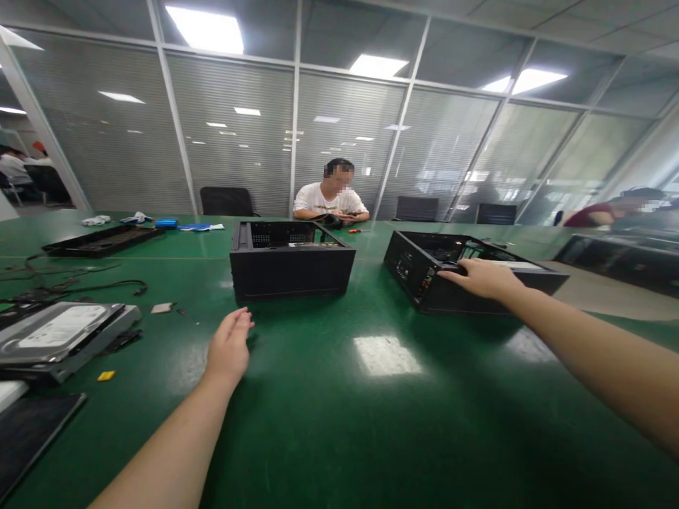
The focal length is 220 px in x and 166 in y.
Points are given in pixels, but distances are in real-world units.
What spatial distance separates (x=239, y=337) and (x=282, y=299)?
0.761 feet

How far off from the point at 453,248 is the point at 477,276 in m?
0.458

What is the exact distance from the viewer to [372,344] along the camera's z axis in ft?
1.401

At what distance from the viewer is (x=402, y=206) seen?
8.126 ft

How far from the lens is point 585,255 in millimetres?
1131

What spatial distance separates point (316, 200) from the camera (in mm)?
1640

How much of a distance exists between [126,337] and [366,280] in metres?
0.600

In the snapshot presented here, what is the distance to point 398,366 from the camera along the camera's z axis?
15.03 inches

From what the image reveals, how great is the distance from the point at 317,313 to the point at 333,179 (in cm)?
122.3

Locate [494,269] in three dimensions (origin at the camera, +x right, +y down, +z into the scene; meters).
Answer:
(0.282, 0.038, 0.446)

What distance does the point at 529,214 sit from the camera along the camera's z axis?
547.3 cm

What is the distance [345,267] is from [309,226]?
359 millimetres

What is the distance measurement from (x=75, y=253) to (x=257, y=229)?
2.006ft

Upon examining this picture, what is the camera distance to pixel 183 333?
1.257ft

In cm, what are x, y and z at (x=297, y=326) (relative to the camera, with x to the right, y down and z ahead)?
(-8.9, 19.9, 44.3)

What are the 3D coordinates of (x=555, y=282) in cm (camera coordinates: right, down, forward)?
(45.2, 8.2, 52.4)

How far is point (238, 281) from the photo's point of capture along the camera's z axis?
18.21 inches

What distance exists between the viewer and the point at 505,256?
69.3 centimetres
